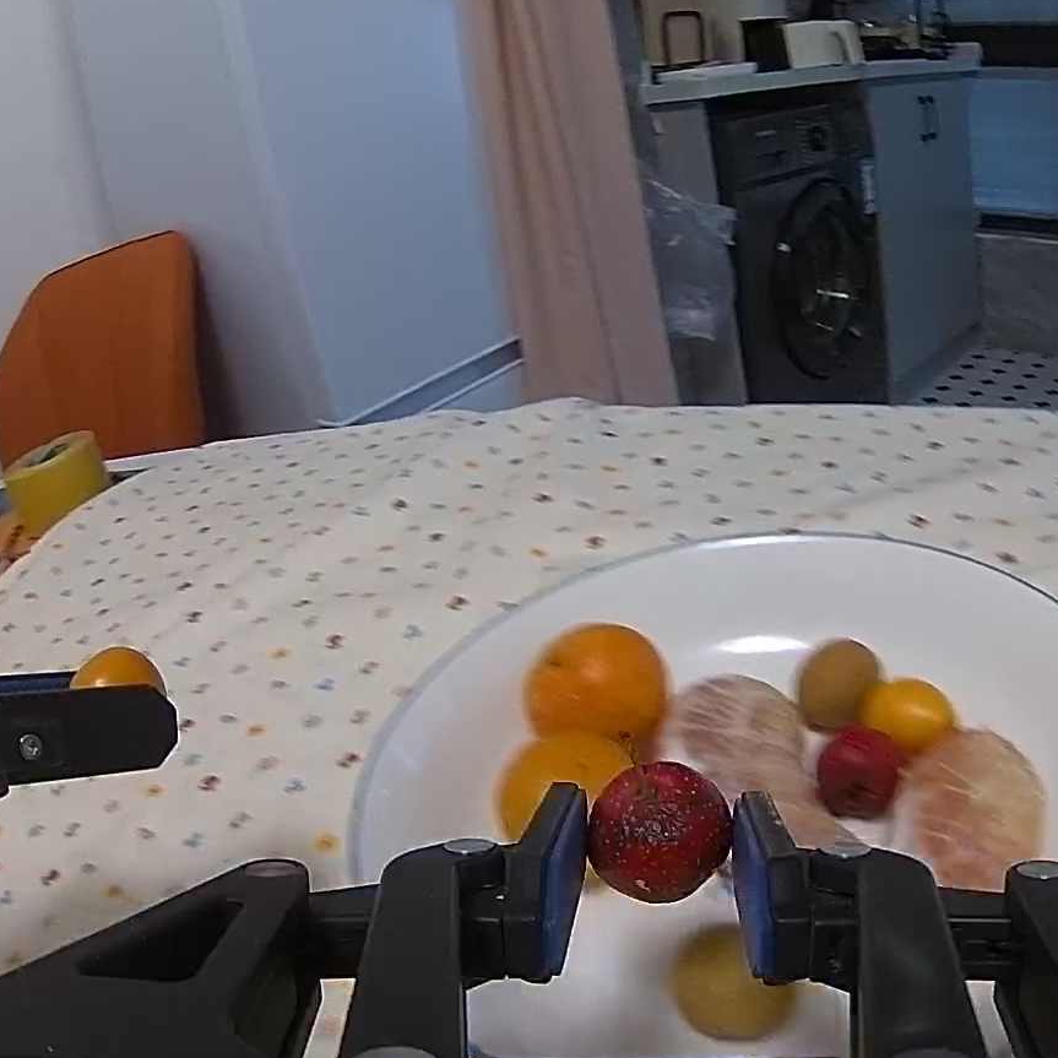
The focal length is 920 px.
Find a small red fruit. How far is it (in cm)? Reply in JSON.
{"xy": [860, 761], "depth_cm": 23.2}
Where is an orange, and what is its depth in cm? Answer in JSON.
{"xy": [601, 678], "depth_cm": 25.2}
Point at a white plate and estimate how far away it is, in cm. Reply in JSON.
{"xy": [737, 606], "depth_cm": 29.9}
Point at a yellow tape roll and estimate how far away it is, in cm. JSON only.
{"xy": [63, 473], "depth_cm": 53.9}
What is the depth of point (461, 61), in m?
1.06
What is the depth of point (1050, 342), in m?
2.51
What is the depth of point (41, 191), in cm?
108.0
